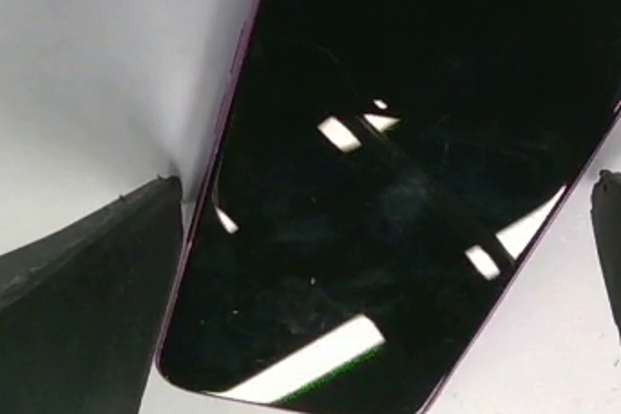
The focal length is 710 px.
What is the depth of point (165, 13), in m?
0.129
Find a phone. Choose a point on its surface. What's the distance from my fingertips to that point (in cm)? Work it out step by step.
Where the fingertips would meet: at (384, 191), depth ≈ 14.9 cm
Phone: at (466, 2), depth ≈ 12.1 cm
Ahead = object depth - fingertip depth = 12.1 - 14.9 = -2.8 cm
Right of the fingertips ≈ 1.4 cm
Down from the fingertips ≈ -3.6 cm
Distance = √(ahead² + right² + down²) = √((-2.8)² + 1.4² + (-3.6)²) = 4.8 cm
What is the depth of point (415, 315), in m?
0.163
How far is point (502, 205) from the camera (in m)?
0.147
